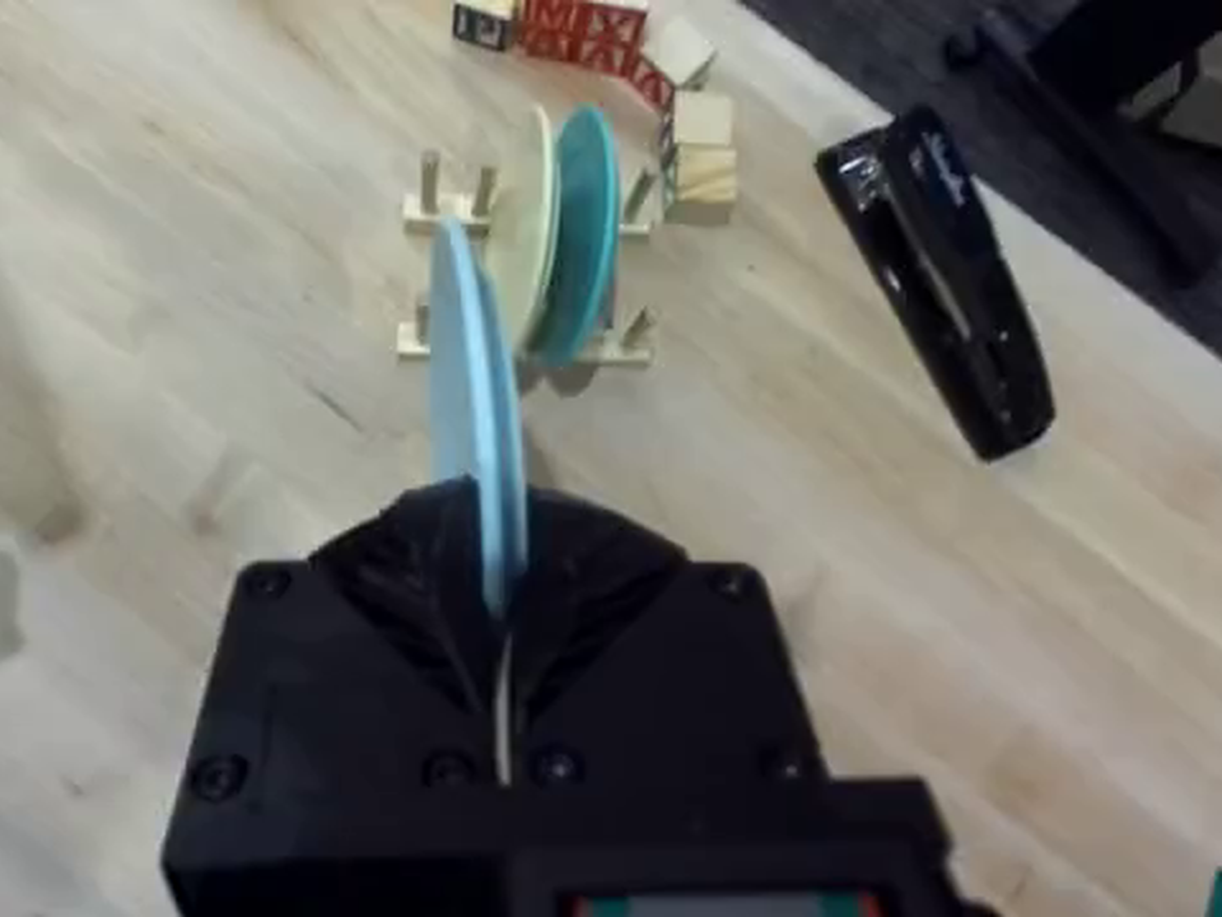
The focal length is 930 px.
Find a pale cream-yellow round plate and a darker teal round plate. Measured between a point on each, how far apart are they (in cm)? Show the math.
Pale cream-yellow round plate: pixel (546, 225), depth ≈ 37.3 cm
Darker teal round plate: pixel (594, 197), depth ≈ 38.4 cm
Offset across the image ≈ 2.5 cm
Depth offset = 38.4 − 37.3 = 1.1 cm
Distance = √(offset across the image² + depth offset²) = √(2.5² + 1.1²) = 2.7 cm
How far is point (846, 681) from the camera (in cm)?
45.8
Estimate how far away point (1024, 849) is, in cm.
45.1
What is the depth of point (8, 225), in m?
0.467
